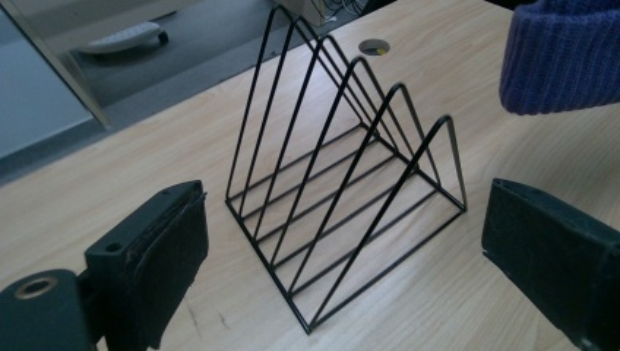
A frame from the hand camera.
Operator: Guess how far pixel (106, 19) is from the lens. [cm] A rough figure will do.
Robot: I'd say 111 centimetres.
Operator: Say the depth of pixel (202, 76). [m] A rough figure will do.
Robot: That's 1.48 metres.
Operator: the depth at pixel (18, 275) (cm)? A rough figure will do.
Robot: Its depth is about 31 centimetres.
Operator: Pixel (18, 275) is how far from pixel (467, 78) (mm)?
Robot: The distance is about 569 millimetres.
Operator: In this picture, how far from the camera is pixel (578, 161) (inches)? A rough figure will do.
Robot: Close to 13 inches.
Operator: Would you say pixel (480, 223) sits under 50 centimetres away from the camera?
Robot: yes
